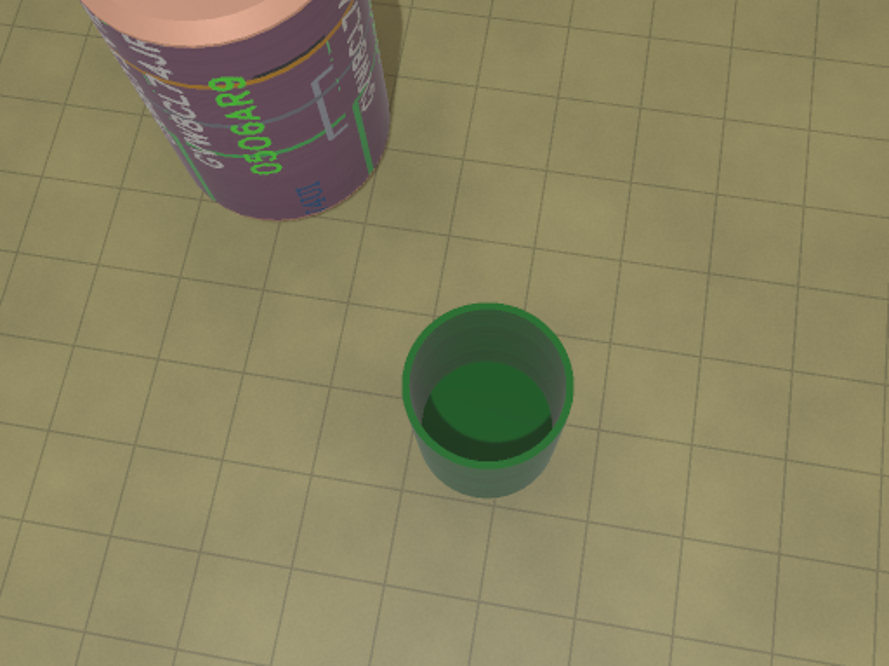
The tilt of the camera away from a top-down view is 17 degrees.
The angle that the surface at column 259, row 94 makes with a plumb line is 0 degrees.
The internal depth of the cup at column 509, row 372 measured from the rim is 5 centimeters.
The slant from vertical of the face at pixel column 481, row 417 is 90 degrees.
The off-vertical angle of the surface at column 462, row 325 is 0 degrees.
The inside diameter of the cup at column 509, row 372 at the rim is 4 centimeters.
